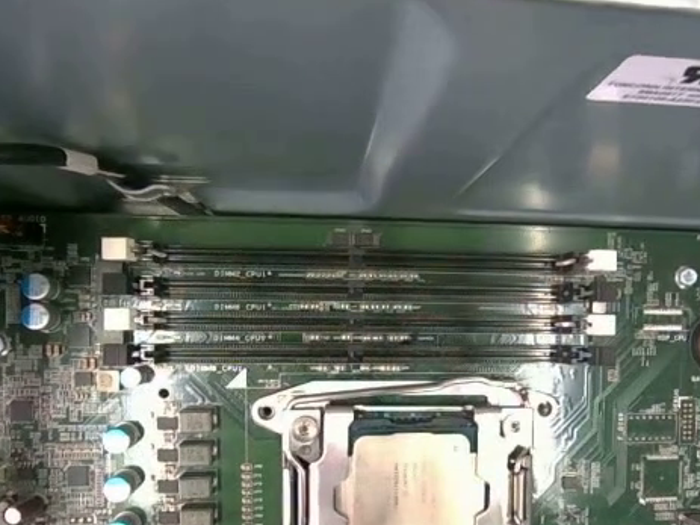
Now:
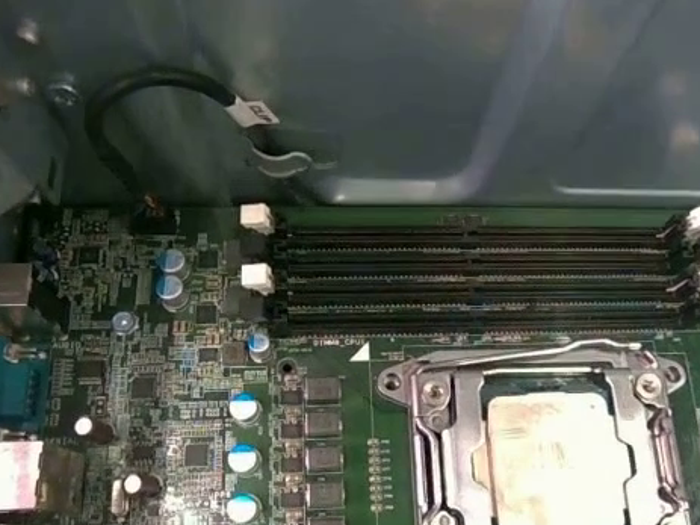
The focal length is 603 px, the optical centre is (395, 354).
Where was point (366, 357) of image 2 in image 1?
[243, 385]
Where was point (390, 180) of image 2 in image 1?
[273, 195]
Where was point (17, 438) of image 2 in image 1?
out of view
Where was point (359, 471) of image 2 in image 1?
[232, 492]
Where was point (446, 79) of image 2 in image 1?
[304, 150]
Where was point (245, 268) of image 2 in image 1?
[106, 311]
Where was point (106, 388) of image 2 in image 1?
out of view
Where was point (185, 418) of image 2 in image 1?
[65, 440]
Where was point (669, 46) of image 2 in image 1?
[546, 151]
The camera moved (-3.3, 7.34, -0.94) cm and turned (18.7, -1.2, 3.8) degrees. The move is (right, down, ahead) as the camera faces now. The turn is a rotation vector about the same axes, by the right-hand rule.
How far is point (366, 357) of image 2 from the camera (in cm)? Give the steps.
In image 1: (243, 385)
Lens distortion: small
With the camera's turn undone = (243, 385) rotated by (-18.7, 1.2, -3.8) degrees = (255, 603)
Shift in y = 603 - 357 = 246 px
Pixels from centre = 603 - 354 = 249 px
Depth = (focal length * move down - pixels from centre * move ahead) / shift = (603 * 7.34 - 249 * (-0.94)) / 246 = (4426.02 - (-234.06)) / 246 = 4660.08 / 246 = 18.9 cm
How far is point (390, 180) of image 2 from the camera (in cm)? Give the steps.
In image 1: (273, 195)
Lens distortion: small
With the camera's turn undone = (273, 195) rotated by (-18.7, 1.2, -3.8) degrees = (286, 403)
Shift in y = 403 - 180 = 223 px
Pixels from centre = 403 - 354 = 49 px
Depth = (focal length * move down - pixels from centre * move ahead) / shift = (603 * 7.34 - 49 * (-0.94)) / 223 = (4426.02 - (-46.06)) / 223 = 4472.08 / 223 = 20.1 cm
